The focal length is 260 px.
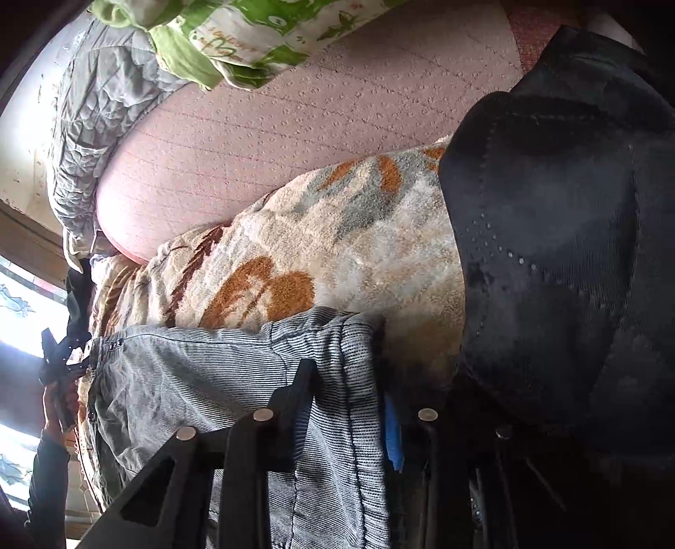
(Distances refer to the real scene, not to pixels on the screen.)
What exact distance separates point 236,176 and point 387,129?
15.1 centimetres

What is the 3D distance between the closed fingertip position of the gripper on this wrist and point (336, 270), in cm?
5.9

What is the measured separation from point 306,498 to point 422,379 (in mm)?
90

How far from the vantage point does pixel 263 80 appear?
105mm

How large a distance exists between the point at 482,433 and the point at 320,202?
179 mm

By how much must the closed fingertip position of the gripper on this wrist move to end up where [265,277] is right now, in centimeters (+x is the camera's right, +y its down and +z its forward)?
(-5.9, -5.1, 5.9)

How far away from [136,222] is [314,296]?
0.35m

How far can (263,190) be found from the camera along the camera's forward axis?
238 mm

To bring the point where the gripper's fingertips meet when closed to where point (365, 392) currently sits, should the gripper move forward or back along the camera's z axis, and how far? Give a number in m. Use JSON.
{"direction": "back", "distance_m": 0.029}

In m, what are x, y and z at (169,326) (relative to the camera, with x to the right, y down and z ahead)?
(-0.185, 0.031, 0.233)

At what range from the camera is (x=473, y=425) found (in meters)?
0.07

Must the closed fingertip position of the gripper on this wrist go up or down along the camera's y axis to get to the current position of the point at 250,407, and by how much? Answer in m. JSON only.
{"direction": "down", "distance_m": 0.031}

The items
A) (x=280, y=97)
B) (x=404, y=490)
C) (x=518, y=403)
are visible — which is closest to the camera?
(x=518, y=403)

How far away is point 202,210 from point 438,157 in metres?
0.26

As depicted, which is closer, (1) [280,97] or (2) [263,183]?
(1) [280,97]

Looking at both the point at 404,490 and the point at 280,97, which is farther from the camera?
the point at 280,97

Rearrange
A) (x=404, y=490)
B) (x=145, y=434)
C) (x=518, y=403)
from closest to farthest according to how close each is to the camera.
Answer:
(x=518, y=403)
(x=404, y=490)
(x=145, y=434)

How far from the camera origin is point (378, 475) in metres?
0.09

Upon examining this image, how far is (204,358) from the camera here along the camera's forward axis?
0.561 feet

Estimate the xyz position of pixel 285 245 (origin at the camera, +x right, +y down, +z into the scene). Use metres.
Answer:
(-0.043, -0.039, 0.190)

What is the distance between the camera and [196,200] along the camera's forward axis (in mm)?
254

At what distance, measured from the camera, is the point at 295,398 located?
3.42 inches

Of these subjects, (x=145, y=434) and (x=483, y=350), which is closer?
(x=483, y=350)

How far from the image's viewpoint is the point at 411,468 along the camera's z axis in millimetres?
62

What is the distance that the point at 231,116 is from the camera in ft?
0.54

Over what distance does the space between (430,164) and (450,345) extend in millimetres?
124

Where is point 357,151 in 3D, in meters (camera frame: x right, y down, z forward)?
(0.013, -0.119, 0.190)
